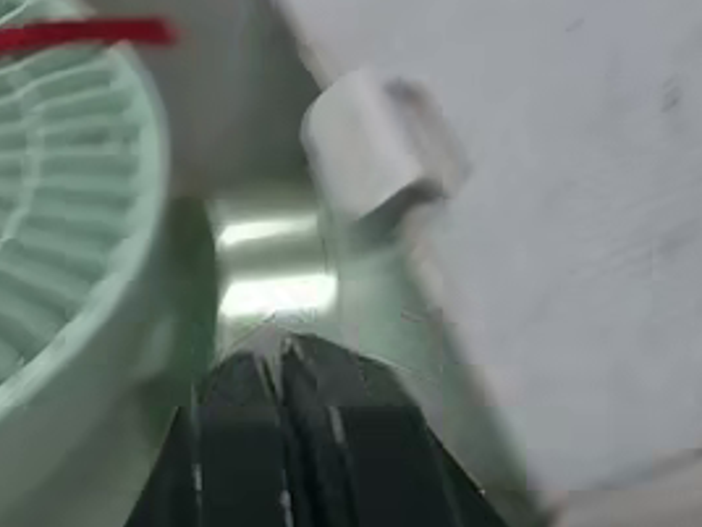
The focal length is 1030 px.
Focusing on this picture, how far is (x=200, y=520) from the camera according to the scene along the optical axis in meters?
0.065

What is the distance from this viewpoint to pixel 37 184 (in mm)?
162

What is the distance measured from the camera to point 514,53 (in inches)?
7.58

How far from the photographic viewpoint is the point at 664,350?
151mm

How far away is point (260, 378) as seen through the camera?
0.085 metres

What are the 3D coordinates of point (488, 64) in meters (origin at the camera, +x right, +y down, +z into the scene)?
(0.024, -0.036, 0.192)

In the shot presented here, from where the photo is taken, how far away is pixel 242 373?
0.086 metres

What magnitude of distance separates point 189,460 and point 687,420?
0.092 meters

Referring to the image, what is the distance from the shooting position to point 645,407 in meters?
0.146

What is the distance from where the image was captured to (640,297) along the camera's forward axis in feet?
0.512

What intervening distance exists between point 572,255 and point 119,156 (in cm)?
7.3

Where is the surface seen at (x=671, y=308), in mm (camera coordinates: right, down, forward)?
(45, 7, 154)

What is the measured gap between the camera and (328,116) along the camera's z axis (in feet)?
0.608

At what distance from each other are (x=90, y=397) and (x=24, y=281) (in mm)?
20

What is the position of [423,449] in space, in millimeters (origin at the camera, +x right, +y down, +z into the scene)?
(5, 13, 72)

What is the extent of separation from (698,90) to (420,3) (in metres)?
0.055
